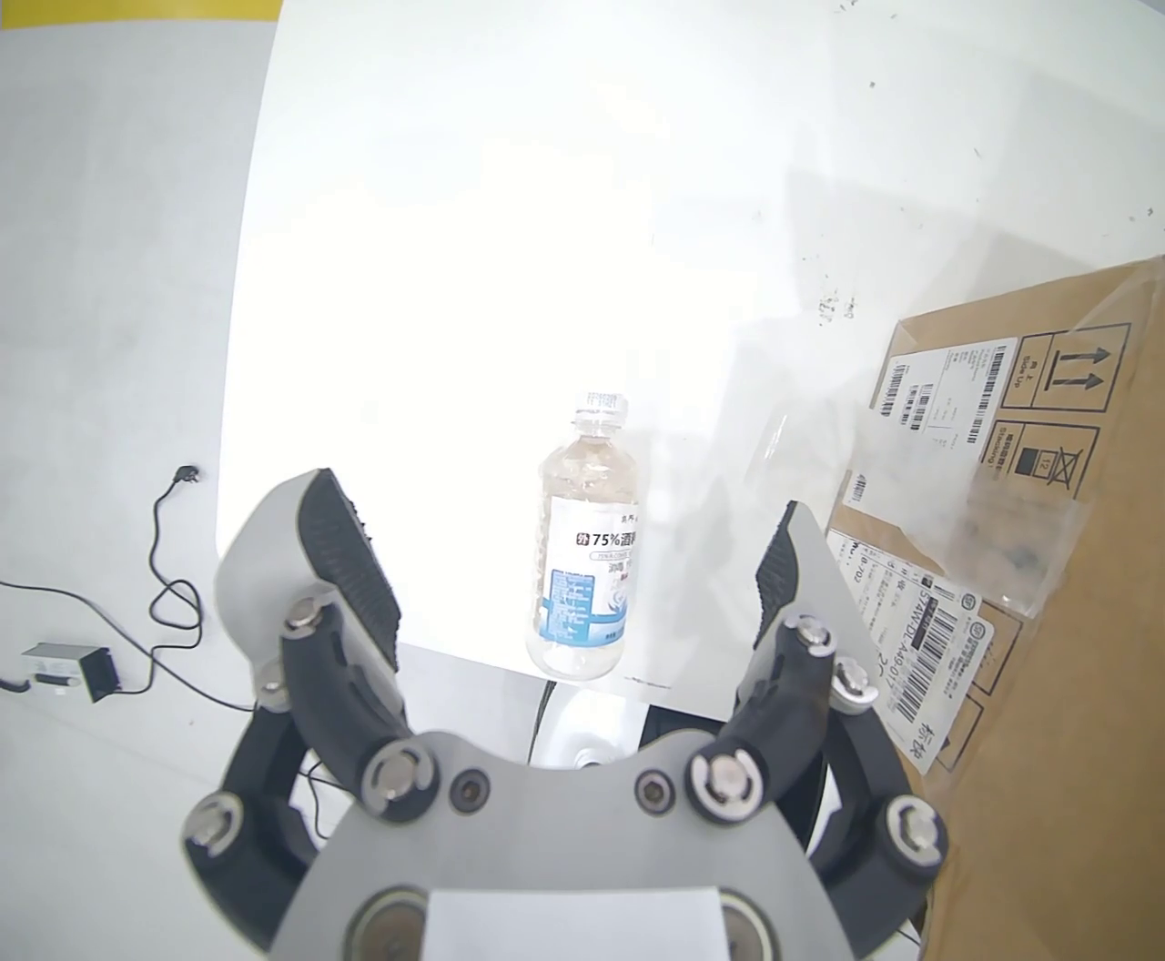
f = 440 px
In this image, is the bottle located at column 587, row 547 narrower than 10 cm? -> Yes
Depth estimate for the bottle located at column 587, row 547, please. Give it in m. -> 0.255 m
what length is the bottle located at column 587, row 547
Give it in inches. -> 7.3 in
